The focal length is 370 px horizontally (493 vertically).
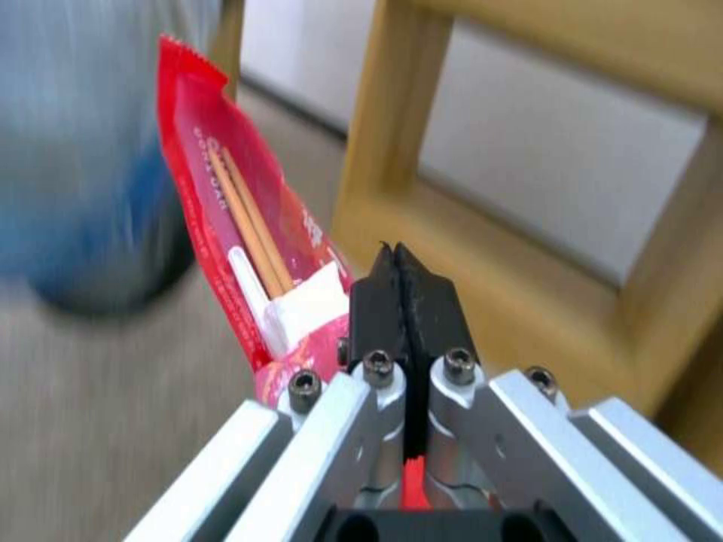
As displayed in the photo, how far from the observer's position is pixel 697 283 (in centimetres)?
50.5

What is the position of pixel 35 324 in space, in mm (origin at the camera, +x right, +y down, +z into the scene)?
(-381, 50, 424)

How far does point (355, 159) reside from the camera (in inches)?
29.19

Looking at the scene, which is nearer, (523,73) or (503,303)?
(503,303)

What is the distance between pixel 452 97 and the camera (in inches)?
48.09

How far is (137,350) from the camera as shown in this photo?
17.32 inches

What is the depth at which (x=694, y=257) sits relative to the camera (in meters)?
0.53

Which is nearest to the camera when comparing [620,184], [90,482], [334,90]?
[90,482]

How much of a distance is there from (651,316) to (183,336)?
71.1cm

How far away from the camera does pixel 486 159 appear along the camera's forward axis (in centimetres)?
121.6

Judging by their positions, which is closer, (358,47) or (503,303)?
(503,303)

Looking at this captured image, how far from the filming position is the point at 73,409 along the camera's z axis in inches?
14.42

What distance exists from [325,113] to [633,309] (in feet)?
3.75

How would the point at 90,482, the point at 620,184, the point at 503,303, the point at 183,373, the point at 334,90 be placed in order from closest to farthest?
the point at 90,482 < the point at 183,373 < the point at 503,303 < the point at 620,184 < the point at 334,90

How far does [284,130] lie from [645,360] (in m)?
1.04

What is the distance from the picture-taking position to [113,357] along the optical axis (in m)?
0.42

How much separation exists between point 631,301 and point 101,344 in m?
0.87

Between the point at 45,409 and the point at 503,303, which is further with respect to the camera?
the point at 503,303

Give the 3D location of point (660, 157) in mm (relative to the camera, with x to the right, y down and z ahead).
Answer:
(821, -228, 994)

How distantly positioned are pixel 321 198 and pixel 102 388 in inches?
23.12

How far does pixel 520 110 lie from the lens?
1134 millimetres

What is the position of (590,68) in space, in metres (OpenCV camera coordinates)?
(0.343, -0.226, 0.545)

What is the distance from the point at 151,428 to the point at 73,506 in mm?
79
